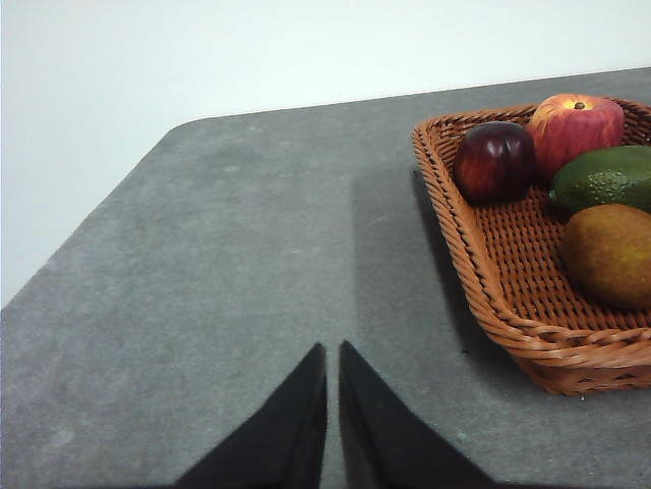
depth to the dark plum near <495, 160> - 347 mm
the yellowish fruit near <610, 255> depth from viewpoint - 253 mm
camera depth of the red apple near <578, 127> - 343 mm
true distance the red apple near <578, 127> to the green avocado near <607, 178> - 54 mm
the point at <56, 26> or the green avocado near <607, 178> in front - the green avocado near <607, 178>
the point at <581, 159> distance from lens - 326 mm
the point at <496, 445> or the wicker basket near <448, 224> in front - the point at <496, 445>
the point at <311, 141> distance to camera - 597 mm
